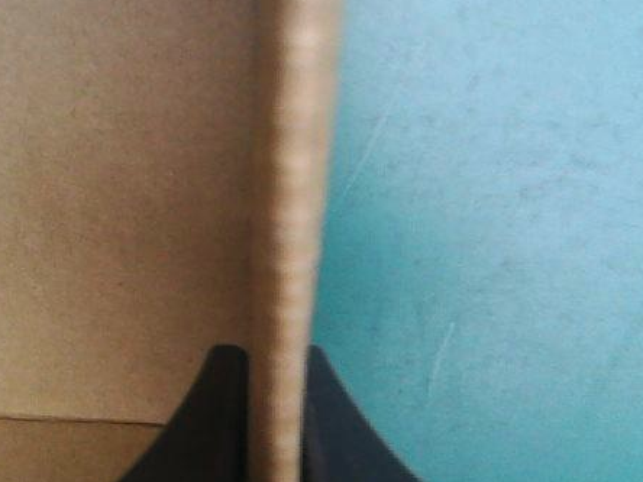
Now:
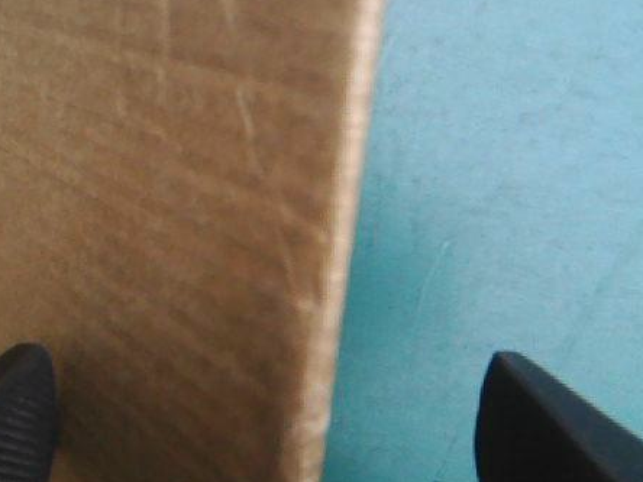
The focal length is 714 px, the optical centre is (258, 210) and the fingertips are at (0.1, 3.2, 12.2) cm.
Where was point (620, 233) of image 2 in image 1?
[631, 303]
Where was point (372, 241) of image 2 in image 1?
[376, 325]
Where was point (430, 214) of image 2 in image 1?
[434, 296]
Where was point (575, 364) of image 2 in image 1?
[592, 437]
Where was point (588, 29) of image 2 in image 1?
[587, 96]
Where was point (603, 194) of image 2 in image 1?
[611, 264]
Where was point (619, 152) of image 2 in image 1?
[625, 221]
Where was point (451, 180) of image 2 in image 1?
[452, 260]
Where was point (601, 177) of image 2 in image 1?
[608, 247]
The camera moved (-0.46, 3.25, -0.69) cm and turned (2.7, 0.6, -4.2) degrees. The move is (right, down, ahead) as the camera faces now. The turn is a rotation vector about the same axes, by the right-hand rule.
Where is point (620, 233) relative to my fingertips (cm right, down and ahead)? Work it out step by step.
In image 1: (631, 303)
Lens distortion: small
Without the rotation = (631, 303) rotated by (-2.7, -0.6, 4.2) degrees = (615, 364)
Disparity in y = 364 − 233 = 131 px
Pixels from centre = 364 − 210 = 154 px
Depth = (focal length × move down − pixels from centre × move ahead) / disparity = (714 × 3.25 − 154 × (-0.69)) / 131 = (2320.5 − (-106.26)) / 131 = 2426.76 / 131 = 18.5 cm
Right of the camera = (x − centre x) × depth / focal length = (620 − 258) × 18.5 / 714 = 9.4 cm
Down from the camera = (y − centre y) × depth / focal length = (233 − 210) × 18.5 / 714 = 0.6 cm
From the fingertips = (right, down, depth) − fingertips = (9.4, 0.6, 18.5) − (0.1, 3.2, 12.2) = (9.3, -2.6, 6.3) cm
Would closing now pinch that exact spot? no
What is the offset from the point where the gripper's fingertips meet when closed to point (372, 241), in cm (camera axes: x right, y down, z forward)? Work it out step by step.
In image 1: (376, 325)
Lens distortion: small
Without the rotation = (376, 325) rotated by (-2.7, -0.6, 4.2) degrees = (359, 368)
Disparity in y = 368 − 241 = 127 px
Pixels from centre = 368 − 210 = 158 px
Depth = (focal length × move down − pixels from centre × move ahead) / disparity = (714 × 3.25 − 158 × (-0.69)) / 127 = (2320.5 − (-109.02)) / 127 = 2429.52 / 127 = 19.1 cm
Right of the camera = (x − centre x) × depth / focal length = (372 − 258) × 19.1 / 714 = 3.0 cm
Down from the camera = (y − centre y) × depth / focal length = (241 − 210) × 19.1 / 714 = 0.8 cm
From the fingertips = (right, down, depth) − fingertips = (3.0, 0.8, 19.1) − (0.1, 3.2, 12.2) = (2.9, -2.4, 6.9) cm
Would closing now pinch that exact spot? no
